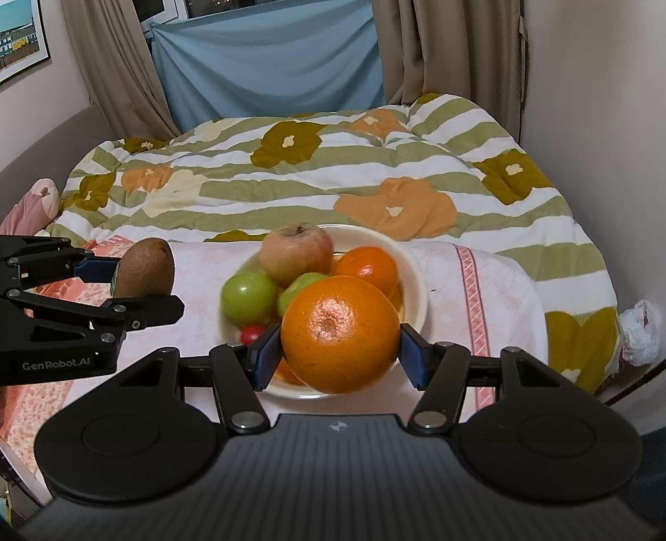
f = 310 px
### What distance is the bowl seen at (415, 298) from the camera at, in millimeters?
273 mm

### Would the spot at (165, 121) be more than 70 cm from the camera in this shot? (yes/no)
Yes

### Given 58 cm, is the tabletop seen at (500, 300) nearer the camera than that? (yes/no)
Yes

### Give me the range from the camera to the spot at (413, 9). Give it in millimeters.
825 mm

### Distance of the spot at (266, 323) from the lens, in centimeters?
27.3 cm

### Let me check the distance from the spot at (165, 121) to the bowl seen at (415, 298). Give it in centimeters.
163.8 cm

